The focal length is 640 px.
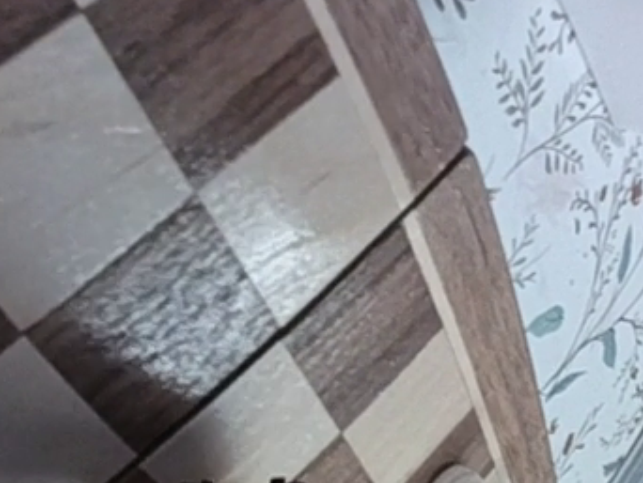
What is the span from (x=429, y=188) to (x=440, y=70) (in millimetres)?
22

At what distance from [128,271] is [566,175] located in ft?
0.52

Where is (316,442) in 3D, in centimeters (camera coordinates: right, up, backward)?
(0.0, -3.8, -11.6)

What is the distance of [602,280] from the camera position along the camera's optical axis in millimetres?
235

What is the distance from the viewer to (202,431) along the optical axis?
9.9 centimetres

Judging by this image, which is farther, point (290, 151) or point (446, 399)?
point (446, 399)

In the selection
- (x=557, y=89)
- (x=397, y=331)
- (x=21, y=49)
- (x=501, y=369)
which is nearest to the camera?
(x=21, y=49)

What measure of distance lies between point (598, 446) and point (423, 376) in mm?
201

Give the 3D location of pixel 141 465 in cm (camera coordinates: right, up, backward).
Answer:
(-2.7, -3.5, -9.3)

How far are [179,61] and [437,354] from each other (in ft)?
0.27

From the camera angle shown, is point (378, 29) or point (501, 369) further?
point (501, 369)

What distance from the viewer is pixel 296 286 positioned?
4.08 inches

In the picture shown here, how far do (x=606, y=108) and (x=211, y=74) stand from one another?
0.17m

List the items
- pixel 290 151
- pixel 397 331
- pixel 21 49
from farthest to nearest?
pixel 397 331 > pixel 290 151 > pixel 21 49

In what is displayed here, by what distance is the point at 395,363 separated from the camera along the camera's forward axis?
0.12 m

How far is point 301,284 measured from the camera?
104 millimetres

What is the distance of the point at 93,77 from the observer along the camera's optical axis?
0.07 m

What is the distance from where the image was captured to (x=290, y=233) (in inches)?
3.94

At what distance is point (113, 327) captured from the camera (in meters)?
0.09

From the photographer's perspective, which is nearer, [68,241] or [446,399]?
[68,241]

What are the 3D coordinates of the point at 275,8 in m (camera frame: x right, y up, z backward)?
(-0.006, 0.034, -0.089)

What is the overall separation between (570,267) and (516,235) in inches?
1.65

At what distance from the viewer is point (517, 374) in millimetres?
158
